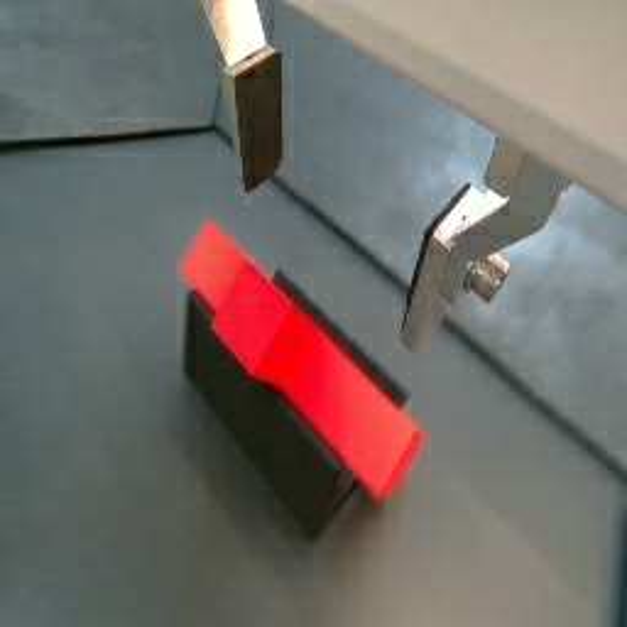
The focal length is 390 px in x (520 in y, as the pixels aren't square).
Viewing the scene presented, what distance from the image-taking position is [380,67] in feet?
1.535

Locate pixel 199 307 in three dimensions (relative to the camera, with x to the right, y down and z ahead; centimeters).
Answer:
(-6.2, -0.4, 22.4)

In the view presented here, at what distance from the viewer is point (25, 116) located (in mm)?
373

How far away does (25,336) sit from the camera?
0.786ft

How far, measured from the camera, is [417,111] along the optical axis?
439 millimetres

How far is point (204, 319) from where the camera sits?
0.734 ft

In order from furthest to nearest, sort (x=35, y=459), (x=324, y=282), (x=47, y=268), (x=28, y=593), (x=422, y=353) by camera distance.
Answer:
(x=324, y=282), (x=422, y=353), (x=47, y=268), (x=35, y=459), (x=28, y=593)

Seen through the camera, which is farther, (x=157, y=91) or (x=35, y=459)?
(x=157, y=91)

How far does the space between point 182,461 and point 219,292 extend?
0.075 metres

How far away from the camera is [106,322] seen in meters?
0.265

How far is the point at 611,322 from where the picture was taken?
331mm

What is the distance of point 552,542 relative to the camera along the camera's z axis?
24.8 centimetres

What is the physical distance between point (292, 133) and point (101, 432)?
367mm

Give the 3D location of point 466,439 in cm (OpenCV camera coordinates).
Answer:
(12.1, 7.0, 28.8)

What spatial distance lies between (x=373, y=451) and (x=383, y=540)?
0.213 feet

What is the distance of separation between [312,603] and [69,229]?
28.9 centimetres

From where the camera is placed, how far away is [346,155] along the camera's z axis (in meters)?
0.454

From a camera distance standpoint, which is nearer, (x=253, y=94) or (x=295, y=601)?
(x=253, y=94)

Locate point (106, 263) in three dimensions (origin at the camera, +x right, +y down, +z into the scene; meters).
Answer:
(-0.159, -0.032, 0.303)

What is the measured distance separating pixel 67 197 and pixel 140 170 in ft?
0.280

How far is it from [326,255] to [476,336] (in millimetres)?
159

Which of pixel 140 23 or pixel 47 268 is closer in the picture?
pixel 47 268

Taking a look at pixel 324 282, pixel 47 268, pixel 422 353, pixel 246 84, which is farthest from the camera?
pixel 324 282
